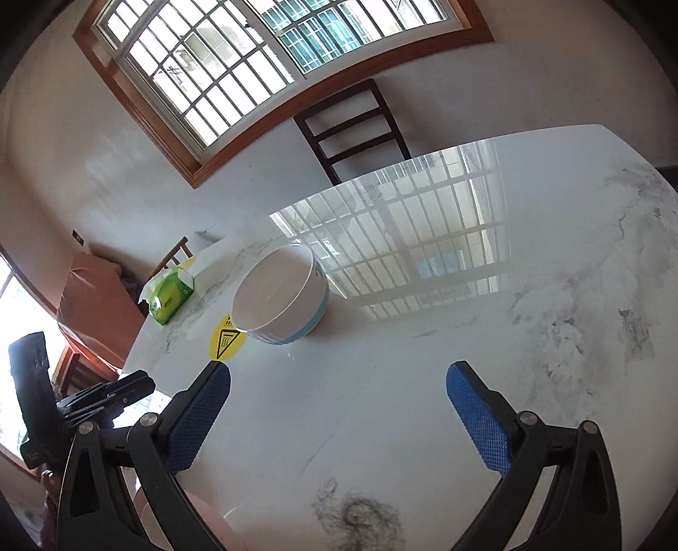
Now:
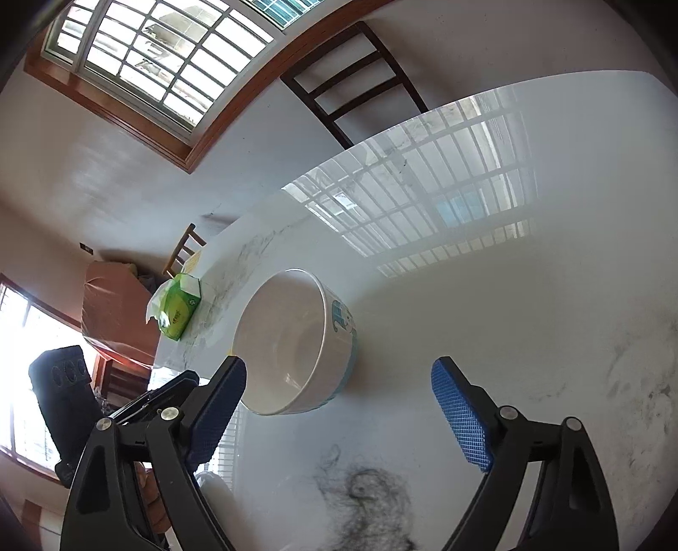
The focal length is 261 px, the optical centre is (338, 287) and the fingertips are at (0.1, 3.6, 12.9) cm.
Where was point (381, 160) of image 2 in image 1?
[367, 207]
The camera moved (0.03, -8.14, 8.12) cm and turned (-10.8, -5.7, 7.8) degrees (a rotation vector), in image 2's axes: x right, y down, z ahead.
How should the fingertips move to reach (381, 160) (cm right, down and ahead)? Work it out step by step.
Match in image 1: (367, 207)
Lens distortion: too large to triangulate
Estimated depth: about 29.5 cm
Right of the camera: about 5.3 cm
Down from the camera: about -15.9 cm
Offset = (right, down, depth) - fingertips = (5.3, -15.9, 29.5) - (0.1, 3.6, 12.9) = (5.2, -19.5, 16.6) cm
Between the fingers? no
